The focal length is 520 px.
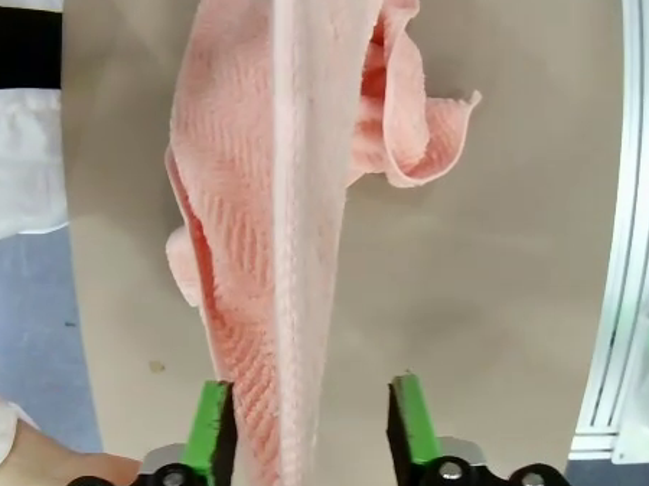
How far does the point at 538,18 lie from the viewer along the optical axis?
0.446 meters

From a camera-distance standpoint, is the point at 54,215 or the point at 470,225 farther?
the point at 54,215

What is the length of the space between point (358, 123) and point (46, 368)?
1716mm

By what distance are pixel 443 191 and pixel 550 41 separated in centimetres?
18.5

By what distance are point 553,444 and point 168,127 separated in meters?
0.559

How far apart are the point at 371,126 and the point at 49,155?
1.173 feet

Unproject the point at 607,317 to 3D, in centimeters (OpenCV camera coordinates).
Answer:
(38.6, 9.8, 63.5)

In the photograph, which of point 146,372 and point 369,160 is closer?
point 369,160

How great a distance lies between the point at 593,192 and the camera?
47.5 cm

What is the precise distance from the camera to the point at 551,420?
53.4 centimetres

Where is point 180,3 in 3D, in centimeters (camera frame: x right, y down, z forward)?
(-14.7, -24.9, 49.0)

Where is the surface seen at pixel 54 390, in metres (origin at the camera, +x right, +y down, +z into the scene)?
(-1.006, 0.540, 1.714)

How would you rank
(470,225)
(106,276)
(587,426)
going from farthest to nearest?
(587,426) > (106,276) > (470,225)

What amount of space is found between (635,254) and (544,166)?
0.835 ft

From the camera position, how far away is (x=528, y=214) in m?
0.490

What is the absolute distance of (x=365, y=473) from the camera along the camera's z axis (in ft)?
1.910

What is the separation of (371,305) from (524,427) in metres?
0.231

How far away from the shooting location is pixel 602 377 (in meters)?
0.655

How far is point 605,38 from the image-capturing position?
0.439m

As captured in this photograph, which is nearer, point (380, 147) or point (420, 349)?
point (380, 147)

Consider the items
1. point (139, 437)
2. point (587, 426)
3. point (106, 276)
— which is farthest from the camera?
point (587, 426)

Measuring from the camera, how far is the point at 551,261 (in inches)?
19.56

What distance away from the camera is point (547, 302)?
1.662ft
